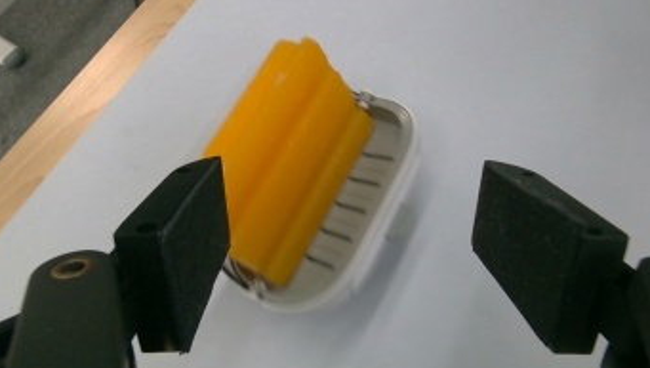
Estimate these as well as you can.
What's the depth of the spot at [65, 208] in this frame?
28.3cm.
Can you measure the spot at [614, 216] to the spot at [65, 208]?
35.4cm.
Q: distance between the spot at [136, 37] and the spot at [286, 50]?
21.3cm.
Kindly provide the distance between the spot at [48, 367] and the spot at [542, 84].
30.8cm.
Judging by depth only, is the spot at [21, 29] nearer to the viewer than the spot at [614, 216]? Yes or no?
No.
